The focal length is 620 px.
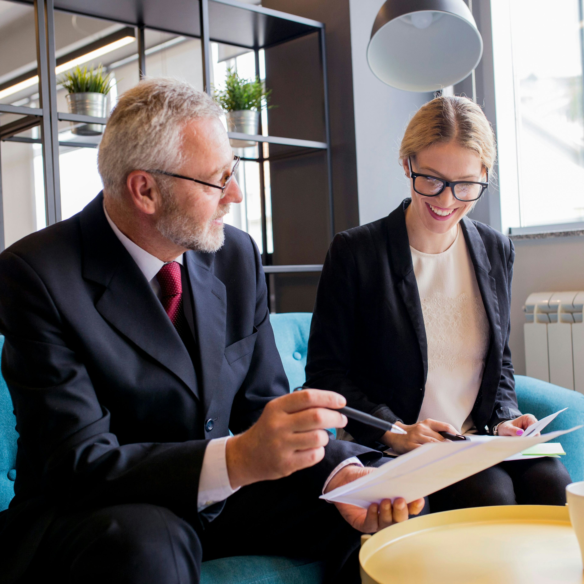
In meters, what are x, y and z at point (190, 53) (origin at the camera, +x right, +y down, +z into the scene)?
(-0.57, -1.34, 3.46)

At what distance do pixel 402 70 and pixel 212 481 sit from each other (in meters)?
1.40

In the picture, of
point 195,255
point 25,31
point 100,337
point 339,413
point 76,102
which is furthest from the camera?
point 25,31

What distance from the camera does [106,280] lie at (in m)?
1.12

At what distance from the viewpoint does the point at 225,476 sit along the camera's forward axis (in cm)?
93

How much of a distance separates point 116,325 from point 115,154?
34cm

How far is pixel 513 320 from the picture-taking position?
293 cm

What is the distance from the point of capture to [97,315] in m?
1.09

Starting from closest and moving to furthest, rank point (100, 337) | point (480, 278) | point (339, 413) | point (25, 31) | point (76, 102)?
point (339, 413) < point (100, 337) < point (480, 278) < point (76, 102) < point (25, 31)

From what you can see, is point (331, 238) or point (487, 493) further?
point (331, 238)

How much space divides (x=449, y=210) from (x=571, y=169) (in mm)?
1767

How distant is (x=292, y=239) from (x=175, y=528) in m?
2.43

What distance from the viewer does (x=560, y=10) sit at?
2914 mm

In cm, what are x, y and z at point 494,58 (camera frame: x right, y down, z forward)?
(100, -116, 304)

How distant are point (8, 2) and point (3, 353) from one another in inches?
87.5

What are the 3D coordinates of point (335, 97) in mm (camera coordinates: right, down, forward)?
(213, -954, 3016)

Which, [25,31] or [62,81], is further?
[25,31]

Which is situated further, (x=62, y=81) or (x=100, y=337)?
(x=62, y=81)

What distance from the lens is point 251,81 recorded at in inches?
115

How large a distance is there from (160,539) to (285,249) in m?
2.48

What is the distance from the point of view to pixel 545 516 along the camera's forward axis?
102 centimetres

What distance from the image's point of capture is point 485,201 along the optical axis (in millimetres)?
3055

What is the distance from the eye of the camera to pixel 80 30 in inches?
116
